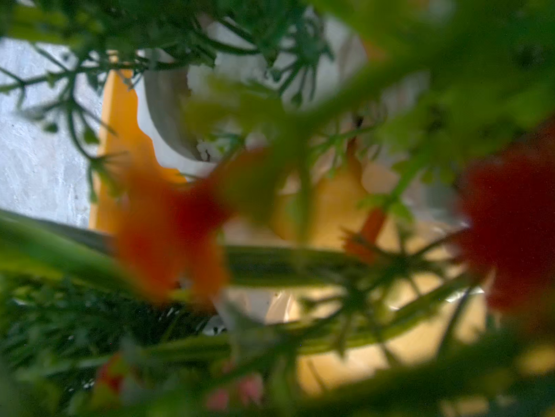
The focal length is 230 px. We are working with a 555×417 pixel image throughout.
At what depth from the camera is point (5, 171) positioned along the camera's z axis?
0.292 meters

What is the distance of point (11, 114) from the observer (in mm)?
281

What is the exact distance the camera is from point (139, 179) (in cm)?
5.9

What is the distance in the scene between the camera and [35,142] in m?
0.268

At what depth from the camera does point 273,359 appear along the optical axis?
0.078 metres

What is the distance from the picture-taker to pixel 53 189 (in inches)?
10.31

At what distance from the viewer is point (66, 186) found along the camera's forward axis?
255 mm

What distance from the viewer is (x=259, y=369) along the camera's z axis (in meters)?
0.072

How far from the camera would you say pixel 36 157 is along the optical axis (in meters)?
0.269
